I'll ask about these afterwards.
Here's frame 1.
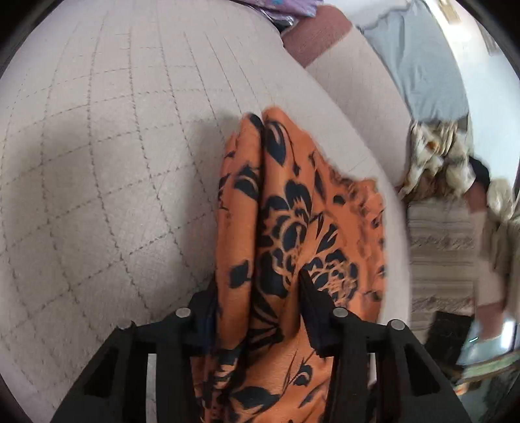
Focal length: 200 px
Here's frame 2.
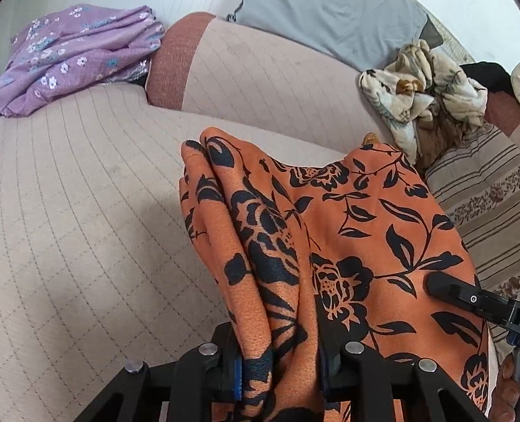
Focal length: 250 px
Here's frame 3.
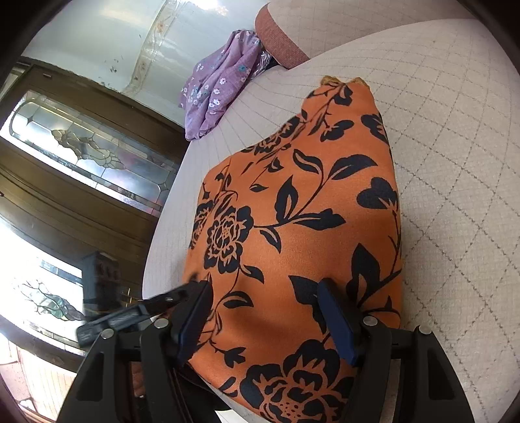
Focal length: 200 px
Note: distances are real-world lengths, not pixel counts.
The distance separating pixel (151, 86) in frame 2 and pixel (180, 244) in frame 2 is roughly 39.5 cm.
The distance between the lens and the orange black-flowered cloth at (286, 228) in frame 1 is 10.3 cm.
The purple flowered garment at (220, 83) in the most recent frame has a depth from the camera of 49.8 cm.
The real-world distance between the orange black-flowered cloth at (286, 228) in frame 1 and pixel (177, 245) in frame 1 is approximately 6.2 cm.
